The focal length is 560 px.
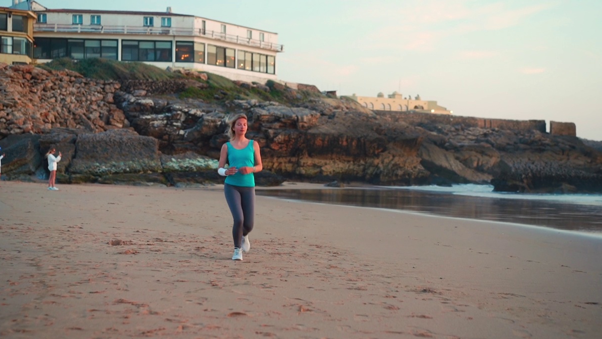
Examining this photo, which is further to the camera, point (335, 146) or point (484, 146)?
point (484, 146)

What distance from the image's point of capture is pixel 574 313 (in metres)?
4.05

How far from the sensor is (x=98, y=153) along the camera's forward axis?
2177 centimetres

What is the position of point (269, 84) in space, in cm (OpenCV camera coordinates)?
(-247, -669, 4365)

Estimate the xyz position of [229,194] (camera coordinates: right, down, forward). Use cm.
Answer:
(-78, 27, 603)

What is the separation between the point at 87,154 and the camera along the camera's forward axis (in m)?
21.6

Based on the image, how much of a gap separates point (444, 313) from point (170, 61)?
4215cm

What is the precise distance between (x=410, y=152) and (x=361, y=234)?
2483 cm

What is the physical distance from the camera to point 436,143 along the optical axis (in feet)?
124

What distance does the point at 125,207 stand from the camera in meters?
11.5

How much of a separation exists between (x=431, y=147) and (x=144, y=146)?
1980 cm

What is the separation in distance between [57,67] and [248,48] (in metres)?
17.1

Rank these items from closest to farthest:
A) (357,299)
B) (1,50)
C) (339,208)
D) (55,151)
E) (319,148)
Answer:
(357,299) → (339,208) → (55,151) → (319,148) → (1,50)

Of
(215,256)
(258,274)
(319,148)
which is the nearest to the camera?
(258,274)

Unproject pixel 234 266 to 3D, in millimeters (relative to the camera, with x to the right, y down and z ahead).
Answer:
(-639, 933, 5355)

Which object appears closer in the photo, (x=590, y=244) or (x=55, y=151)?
(x=590, y=244)

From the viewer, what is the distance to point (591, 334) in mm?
3561

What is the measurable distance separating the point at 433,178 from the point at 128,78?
19.8 metres

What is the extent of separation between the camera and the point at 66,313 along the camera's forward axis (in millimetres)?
3407

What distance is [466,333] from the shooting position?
346 centimetres

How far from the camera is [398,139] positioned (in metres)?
32.7

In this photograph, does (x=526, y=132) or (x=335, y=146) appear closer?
(x=335, y=146)

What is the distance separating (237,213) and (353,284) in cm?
176
